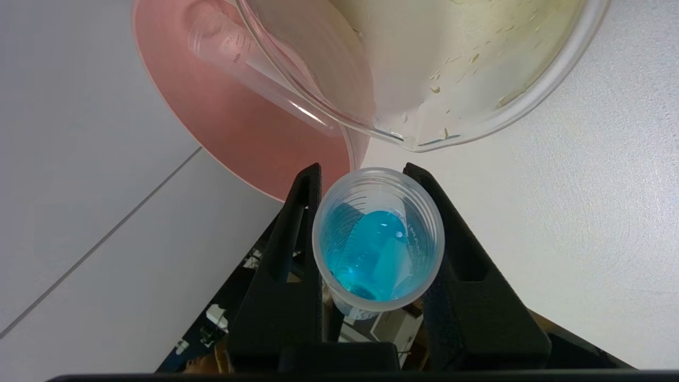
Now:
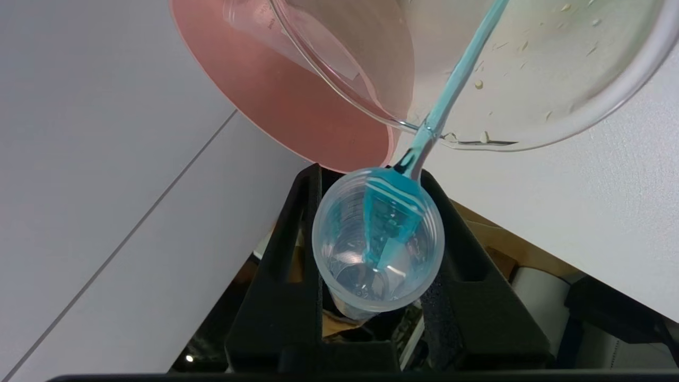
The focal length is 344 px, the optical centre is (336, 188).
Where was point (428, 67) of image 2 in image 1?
[391, 106]
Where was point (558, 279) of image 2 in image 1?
hidden
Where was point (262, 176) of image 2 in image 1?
[222, 224]
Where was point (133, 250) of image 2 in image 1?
[64, 301]
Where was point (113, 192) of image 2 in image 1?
[48, 231]
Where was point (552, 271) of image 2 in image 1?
hidden
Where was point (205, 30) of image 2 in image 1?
[168, 59]
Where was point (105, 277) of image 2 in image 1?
[23, 335]
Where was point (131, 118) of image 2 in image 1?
[80, 149]
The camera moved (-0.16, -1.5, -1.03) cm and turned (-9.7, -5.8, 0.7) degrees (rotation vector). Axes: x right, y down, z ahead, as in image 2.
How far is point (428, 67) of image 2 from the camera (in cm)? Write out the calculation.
Match in image 1: (391, 106)
Lens distortion: small
Corrected for the turn = (391, 106) rotated by (9.7, 5.8, -0.7) degrees = (430, 38)
Disparity in y = 38 - 67 = -29 px
Pixels from centre = 38 - 188 = -150 px
Depth = (focal length * move down - pixels from centre * move ahead) / disparity = (344 * (-1.5) - (-150) * (-1.03)) / (-29) = (-516 - 154.5) / (-29) = -670.5 / (-29) = 23.1 cm
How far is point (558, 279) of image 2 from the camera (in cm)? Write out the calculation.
Match in image 1: hidden, so can't triangulate
Estimated depth: about 144.2 cm
